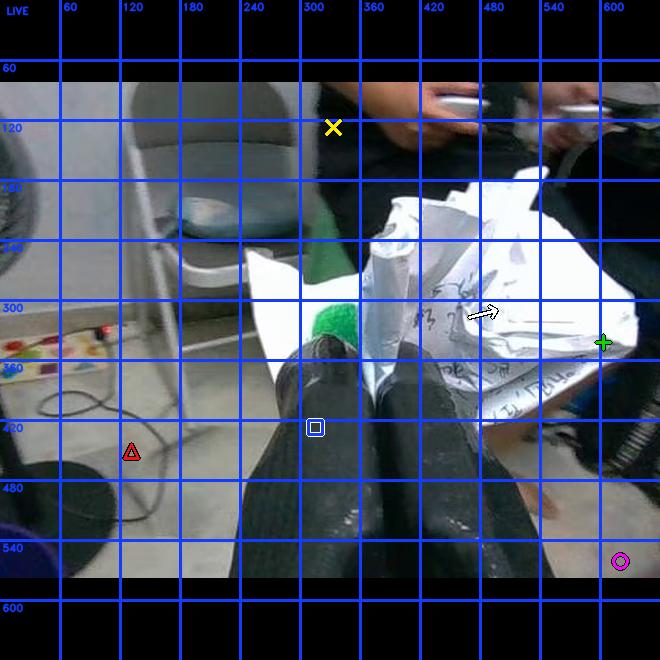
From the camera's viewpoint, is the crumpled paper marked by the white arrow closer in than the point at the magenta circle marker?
Yes.
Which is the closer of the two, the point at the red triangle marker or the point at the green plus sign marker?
The point at the green plus sign marker.
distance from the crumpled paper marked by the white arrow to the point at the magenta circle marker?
1.024 metres.
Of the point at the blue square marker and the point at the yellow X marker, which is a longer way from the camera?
The point at the yellow X marker.
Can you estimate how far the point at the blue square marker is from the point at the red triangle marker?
1.067 metres.
